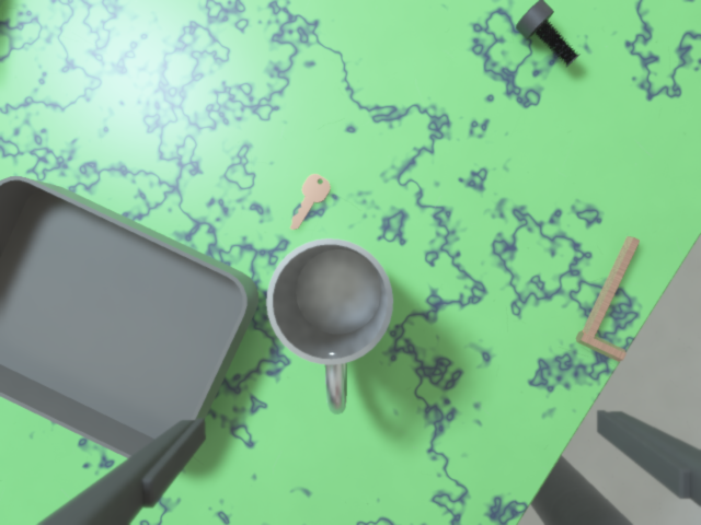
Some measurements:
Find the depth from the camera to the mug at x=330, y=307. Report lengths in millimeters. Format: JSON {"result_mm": 333}
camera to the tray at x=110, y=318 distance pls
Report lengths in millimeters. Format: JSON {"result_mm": 338}
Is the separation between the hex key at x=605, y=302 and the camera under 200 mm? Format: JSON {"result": false}
